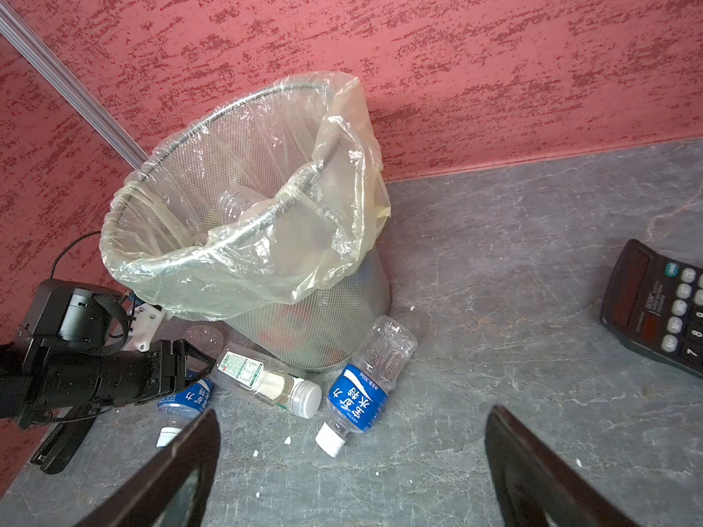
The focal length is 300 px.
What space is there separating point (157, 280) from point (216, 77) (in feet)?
1.609

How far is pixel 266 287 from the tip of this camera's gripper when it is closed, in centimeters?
14.9

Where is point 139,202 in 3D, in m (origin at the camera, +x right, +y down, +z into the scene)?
(-0.238, -0.065, 0.328)

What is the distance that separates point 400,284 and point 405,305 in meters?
0.038

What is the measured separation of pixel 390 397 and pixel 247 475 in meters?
0.210

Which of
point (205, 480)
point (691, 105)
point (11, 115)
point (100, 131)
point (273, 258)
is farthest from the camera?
point (100, 131)

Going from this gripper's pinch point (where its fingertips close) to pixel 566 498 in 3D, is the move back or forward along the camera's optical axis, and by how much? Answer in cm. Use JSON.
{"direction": "back", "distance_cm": 3.4}

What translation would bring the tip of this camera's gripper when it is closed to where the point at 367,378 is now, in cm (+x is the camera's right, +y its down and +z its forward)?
(2.1, 7.7, 25.3)

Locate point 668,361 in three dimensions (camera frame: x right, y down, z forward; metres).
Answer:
(0.316, 0.091, 0.301)

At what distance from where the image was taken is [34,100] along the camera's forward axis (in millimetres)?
586

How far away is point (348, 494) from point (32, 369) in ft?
1.145

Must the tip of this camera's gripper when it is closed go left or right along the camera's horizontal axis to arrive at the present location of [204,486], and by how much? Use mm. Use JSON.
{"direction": "left", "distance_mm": 41}

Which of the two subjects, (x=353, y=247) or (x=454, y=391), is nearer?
(x=353, y=247)

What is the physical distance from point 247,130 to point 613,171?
555 mm

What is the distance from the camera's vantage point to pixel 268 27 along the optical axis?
18.42 inches

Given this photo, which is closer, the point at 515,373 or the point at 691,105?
the point at 515,373

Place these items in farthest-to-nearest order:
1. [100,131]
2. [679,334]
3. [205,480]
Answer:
[100,131], [679,334], [205,480]

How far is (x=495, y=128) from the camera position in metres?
0.523

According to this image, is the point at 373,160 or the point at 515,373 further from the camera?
the point at 515,373

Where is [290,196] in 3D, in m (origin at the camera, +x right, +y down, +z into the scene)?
(-0.043, -0.045, 0.209)

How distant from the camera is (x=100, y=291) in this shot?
0.335 meters

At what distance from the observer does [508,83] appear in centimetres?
46.3

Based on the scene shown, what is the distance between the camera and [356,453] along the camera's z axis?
36.4cm

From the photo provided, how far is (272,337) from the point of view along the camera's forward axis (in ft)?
1.108

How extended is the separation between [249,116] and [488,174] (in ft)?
1.385

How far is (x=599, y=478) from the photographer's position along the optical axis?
28.5cm

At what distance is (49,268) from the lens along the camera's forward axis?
0.608m
